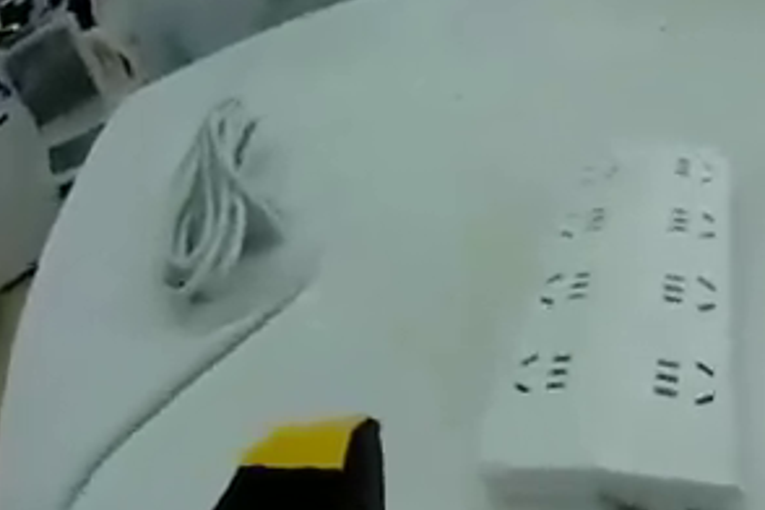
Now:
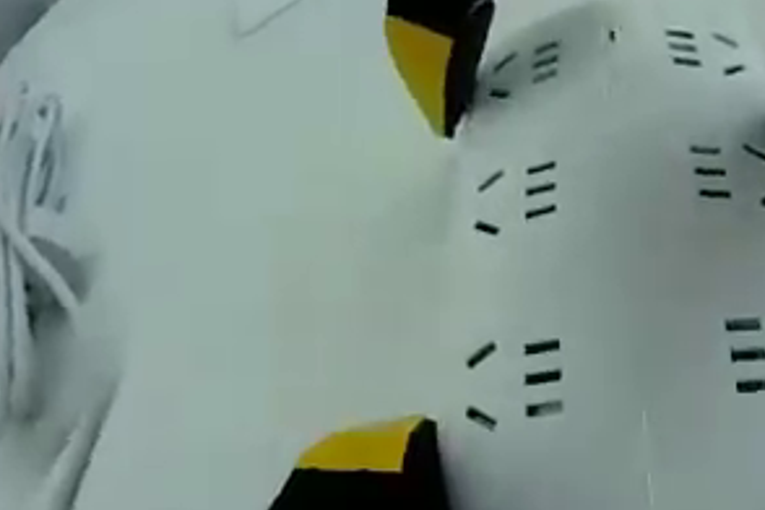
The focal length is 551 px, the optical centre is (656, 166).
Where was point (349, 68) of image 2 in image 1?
[496, 158]
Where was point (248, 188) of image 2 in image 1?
[422, 208]
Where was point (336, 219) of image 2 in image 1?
[479, 231]
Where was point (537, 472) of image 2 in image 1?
[561, 313]
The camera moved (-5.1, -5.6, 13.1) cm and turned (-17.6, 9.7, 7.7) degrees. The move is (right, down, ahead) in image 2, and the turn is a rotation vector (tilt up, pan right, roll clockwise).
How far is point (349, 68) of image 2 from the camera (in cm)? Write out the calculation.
In image 1: (496, 158)
Lens distortion: too large to triangulate
Depth ≈ 20.9 cm
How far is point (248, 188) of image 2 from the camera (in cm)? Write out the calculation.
In image 1: (422, 208)
Lens distortion: too large to triangulate
Depth ≈ 17.0 cm
